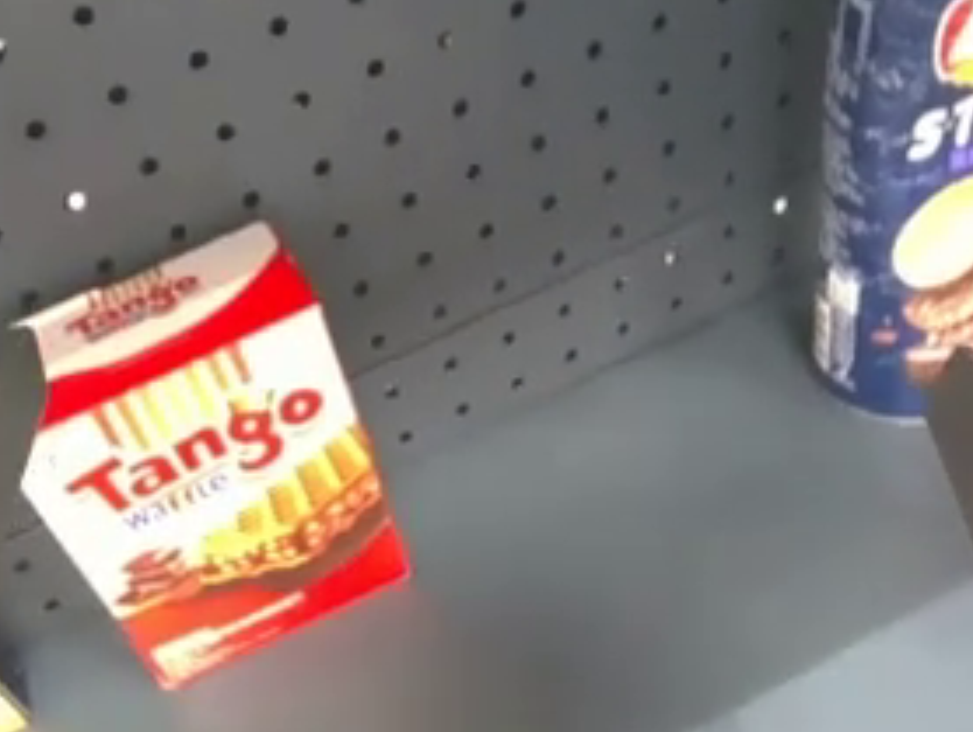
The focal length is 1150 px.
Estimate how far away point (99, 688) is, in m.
0.43
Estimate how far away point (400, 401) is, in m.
0.45
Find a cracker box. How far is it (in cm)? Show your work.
Position in the image: (197, 478)
Endpoints: (46, 524), (347, 400)
Size in pixels = √((347 - 46)² + (524 - 400)²) = 326 px
True size ≈ 9.9 cm
Distance from the camera = focal length · true size / size in pixels = 1150 · 9.9 / 326 = 34.9 cm
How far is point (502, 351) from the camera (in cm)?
45.2
